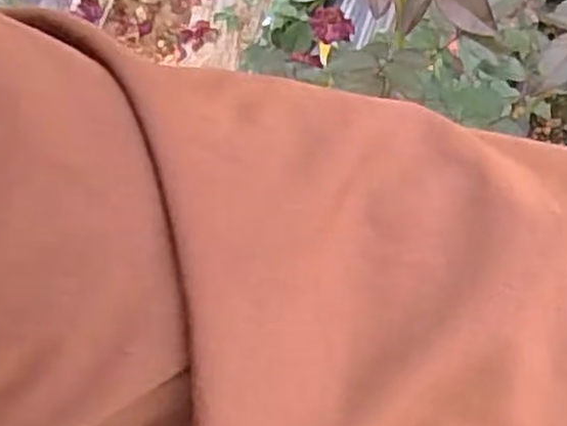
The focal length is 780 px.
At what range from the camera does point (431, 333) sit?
0.624 ft

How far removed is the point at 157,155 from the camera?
0.578ft

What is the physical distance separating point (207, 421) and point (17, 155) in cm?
6.8

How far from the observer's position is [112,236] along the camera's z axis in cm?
16.9

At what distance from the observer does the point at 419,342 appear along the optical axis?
0.624 feet

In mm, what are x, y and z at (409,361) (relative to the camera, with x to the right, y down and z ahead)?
(31, 35, 190)

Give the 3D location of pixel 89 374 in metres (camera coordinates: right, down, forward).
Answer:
(-0.038, 0.032, 0.177)

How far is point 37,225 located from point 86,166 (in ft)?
0.050

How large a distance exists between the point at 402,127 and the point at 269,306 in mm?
61

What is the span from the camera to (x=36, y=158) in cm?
16.5

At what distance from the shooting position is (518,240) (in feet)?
0.623

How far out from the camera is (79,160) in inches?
6.68

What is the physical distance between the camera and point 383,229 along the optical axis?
0.656 feet

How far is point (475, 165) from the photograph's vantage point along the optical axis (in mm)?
203

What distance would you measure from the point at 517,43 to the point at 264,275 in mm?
322

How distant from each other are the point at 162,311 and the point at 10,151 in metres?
0.045

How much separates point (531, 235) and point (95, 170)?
103 mm

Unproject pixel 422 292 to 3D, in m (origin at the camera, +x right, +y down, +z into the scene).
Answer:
(0.035, 0.020, 0.194)
